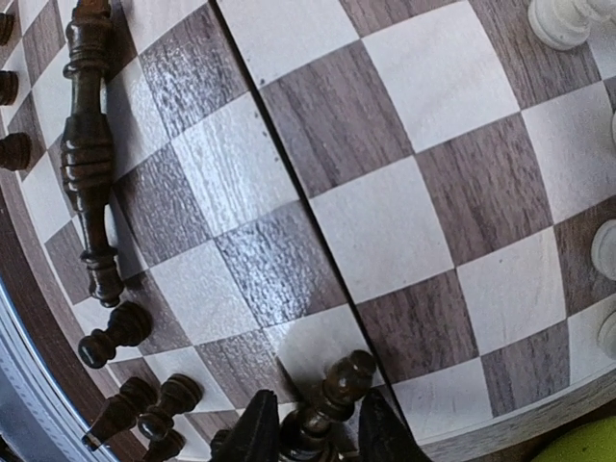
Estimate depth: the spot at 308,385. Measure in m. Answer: The distance from the camera to the spot at 308,385 is 0.097 metres.
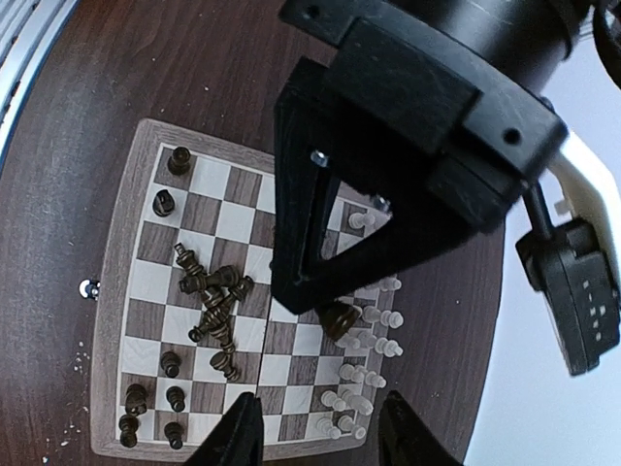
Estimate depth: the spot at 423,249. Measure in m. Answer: The distance from the camera to the spot at 423,249 is 0.086 metres.
